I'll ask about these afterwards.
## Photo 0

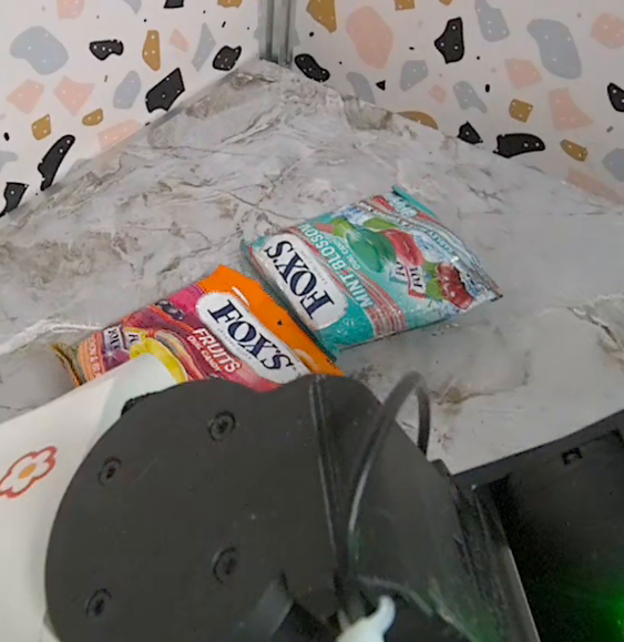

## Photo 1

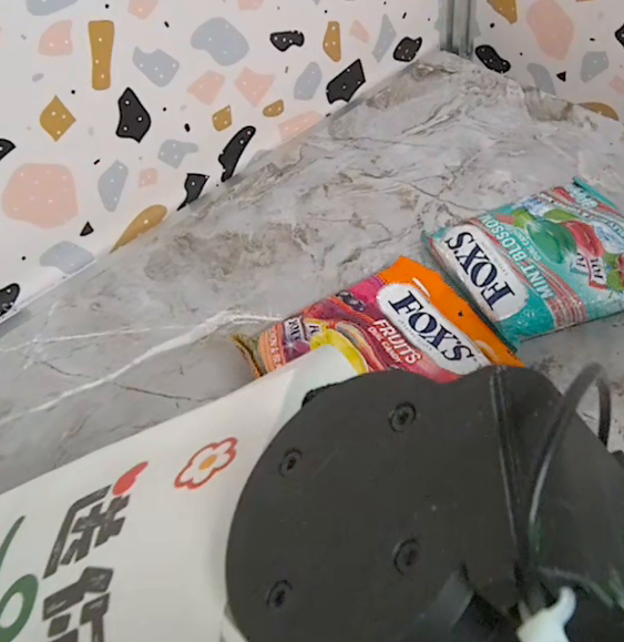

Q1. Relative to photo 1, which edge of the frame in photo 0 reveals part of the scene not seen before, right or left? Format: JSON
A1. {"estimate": "right"}

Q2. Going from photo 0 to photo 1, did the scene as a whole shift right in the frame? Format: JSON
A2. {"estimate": "yes"}

